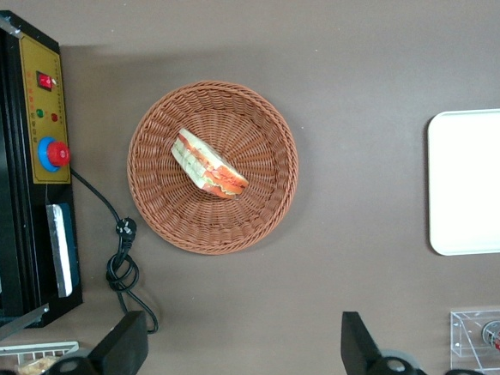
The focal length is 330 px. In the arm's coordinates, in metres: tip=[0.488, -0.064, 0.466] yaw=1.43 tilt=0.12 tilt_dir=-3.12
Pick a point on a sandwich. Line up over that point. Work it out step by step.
Sandwich: pixel (213, 175)
Going straight down, the gripper lands at: (268, 229)
Offset right in the picture ≈ -0.080 m
Offset up in the picture ≈ 0.090 m
Picture right, in the arm's axes = (cos(yaw), sin(yaw)) = (cos(1.43), sin(1.43)) = (0.140, 0.990)
Picture up, in the arm's axes = (-sin(yaw), cos(yaw)) = (-0.990, 0.140)
Move = offset right × picture right + offset up × picture up = -0.080 × (0.140, 0.990) + 0.090 × (-0.990, 0.140) = (-0.100, -0.067) m
New position = tip + move = (0.488, -0.064) + (-0.100, -0.067) = (0.388, -0.131) m
Distance to move = √((-0.100)² + (-0.067)²) = 0.120 m
Already lined up (within 0.02 m)? 0.120 ≥ 0.02, so no
